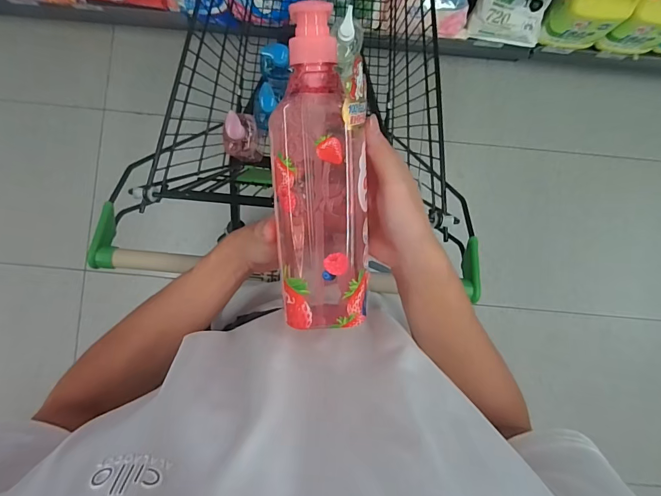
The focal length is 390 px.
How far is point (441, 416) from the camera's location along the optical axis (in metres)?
0.272

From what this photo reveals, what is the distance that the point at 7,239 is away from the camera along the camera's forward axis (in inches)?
62.95

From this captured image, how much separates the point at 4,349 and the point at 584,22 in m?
2.402

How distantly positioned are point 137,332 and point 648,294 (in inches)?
74.21

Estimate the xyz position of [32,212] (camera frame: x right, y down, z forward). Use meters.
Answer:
(-1.221, -0.150, 1.572)

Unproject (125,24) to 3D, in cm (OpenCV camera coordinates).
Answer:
(-76.3, -83.5, 139.8)

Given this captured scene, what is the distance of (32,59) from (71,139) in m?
0.319

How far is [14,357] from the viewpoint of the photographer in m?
1.534

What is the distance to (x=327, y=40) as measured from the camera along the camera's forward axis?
27.5cm

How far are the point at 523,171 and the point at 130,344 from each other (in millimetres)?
1469

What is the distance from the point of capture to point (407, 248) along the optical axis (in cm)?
33.4

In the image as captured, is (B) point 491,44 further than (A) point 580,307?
No

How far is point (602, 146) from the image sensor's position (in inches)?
67.52

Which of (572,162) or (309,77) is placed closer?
(309,77)

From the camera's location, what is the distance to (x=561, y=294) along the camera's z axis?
156.1 centimetres

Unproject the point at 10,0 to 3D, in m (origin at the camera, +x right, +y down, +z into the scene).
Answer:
(-1.104, -0.856, 1.284)

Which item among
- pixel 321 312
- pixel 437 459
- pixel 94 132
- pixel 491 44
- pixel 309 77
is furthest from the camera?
pixel 94 132

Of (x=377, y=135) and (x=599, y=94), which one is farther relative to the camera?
(x=599, y=94)

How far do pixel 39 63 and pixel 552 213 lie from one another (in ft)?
6.704

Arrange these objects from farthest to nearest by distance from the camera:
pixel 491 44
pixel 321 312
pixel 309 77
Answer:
pixel 491 44 → pixel 321 312 → pixel 309 77

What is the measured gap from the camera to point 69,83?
4.771 ft

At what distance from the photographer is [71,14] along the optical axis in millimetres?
1373

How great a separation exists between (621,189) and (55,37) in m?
2.192
